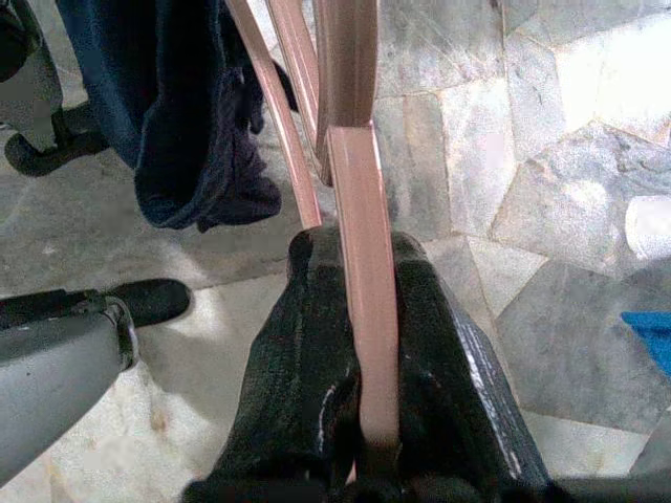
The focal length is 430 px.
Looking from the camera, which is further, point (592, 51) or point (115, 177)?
point (592, 51)

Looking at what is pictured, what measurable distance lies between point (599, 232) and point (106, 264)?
94.0 cm

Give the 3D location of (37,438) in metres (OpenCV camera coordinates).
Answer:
(-0.150, 0.096, 0.211)

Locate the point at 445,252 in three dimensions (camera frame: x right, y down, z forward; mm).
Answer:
(205, 8, 796)

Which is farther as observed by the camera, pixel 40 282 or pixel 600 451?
pixel 600 451

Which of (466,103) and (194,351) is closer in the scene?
(194,351)

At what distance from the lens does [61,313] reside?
304 mm

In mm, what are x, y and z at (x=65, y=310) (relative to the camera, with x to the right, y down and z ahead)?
(-200, 46, 309)

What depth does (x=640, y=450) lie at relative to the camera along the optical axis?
3.002 feet

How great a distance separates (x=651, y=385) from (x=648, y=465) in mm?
175

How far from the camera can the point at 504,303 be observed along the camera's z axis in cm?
82.9

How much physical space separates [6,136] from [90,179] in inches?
4.79

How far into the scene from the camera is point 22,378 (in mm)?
209

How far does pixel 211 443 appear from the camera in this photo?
2.245ft

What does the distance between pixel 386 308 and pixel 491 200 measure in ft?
2.690

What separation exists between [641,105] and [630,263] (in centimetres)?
34.5

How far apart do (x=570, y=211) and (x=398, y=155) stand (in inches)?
15.41

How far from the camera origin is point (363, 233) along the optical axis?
6.1 cm

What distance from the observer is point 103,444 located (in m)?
0.644

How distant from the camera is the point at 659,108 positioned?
923 millimetres

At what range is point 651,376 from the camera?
92.1cm
